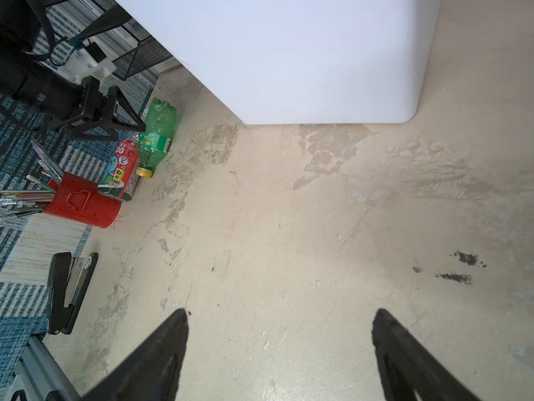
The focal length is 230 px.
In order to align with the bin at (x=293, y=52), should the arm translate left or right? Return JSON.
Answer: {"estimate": "right"}
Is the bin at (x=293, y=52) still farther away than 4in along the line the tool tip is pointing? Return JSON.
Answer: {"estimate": true}
